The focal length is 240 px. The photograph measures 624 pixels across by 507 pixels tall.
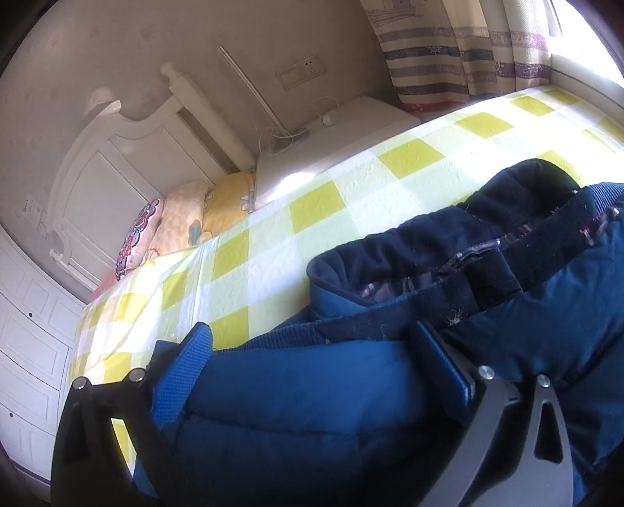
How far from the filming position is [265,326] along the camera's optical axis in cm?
19.0

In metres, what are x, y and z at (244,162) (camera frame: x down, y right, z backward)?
(-0.379, -0.270, -0.892)

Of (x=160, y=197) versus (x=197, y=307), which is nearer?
(x=197, y=307)

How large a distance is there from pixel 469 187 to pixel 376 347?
157 mm

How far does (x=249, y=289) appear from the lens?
0.744 feet

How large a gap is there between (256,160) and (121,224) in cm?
78.0

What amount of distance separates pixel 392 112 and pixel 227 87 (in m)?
0.600

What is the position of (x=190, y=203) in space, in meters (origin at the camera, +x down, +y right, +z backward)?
(-0.199, -0.447, -0.796)

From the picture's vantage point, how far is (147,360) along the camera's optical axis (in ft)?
0.794

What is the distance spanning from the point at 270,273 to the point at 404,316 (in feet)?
0.461

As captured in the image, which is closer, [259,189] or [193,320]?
[193,320]

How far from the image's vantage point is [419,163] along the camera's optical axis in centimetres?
21.2

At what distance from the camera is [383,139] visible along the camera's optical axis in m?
0.571

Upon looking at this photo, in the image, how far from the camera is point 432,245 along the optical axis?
13.8 centimetres

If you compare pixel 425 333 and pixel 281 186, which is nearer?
pixel 425 333

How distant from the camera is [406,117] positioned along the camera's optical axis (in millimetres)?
554

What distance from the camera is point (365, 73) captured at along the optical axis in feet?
2.395
